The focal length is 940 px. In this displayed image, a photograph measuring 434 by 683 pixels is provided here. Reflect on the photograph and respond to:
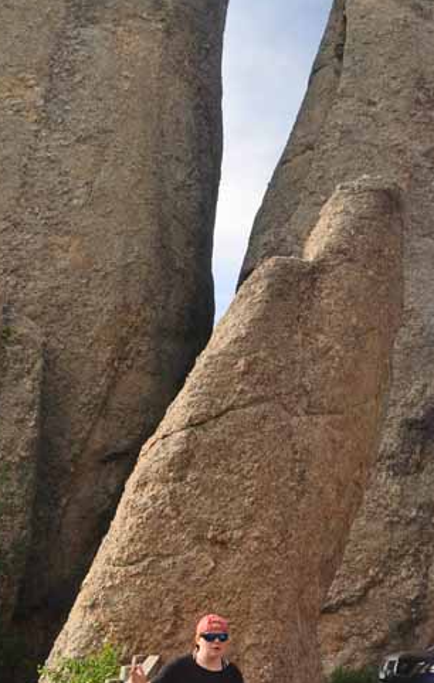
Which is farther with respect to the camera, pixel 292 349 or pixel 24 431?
pixel 24 431

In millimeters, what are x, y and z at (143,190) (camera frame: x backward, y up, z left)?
(-21310, 3404, 1648)

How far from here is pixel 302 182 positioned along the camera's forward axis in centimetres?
2510

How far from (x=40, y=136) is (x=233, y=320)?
10213 millimetres

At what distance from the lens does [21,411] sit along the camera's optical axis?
1781 cm

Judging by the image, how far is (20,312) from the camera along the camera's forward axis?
19.5 m

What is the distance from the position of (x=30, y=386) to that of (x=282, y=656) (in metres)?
8.62

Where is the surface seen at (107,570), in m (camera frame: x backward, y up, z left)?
(-11.70, -2.86, 1.37)

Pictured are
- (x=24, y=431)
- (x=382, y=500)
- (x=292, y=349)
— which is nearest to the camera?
(x=292, y=349)

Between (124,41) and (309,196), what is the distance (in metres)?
6.03

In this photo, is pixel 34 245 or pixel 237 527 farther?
pixel 34 245

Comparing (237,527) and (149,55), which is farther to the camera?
(149,55)

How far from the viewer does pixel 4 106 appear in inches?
862

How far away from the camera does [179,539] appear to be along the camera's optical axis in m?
11.6

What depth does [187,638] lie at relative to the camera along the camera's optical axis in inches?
434

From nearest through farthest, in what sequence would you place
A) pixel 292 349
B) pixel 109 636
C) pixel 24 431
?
pixel 109 636 → pixel 292 349 → pixel 24 431

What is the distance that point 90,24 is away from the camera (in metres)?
23.3

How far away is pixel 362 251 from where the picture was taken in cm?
1422

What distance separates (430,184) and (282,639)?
15942mm

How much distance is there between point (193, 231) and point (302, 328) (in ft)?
31.5

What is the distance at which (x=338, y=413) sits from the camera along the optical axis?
13180 mm

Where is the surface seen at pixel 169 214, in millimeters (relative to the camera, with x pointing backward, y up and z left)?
(-21809, 2928, 1098)

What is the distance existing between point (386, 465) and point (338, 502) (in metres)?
8.56
